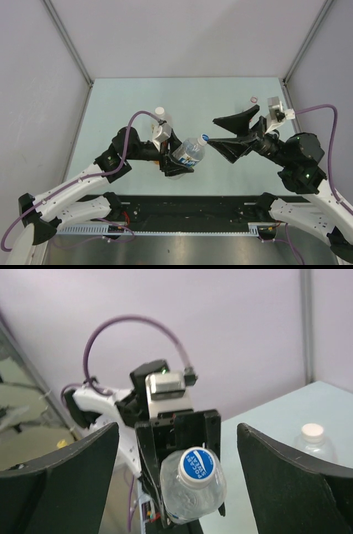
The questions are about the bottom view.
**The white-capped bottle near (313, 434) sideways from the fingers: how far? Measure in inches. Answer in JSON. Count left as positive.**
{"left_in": -10.2}

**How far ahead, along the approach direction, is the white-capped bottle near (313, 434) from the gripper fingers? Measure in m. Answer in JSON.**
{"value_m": 0.130}

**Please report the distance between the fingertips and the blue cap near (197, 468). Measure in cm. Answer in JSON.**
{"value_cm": 3.8}

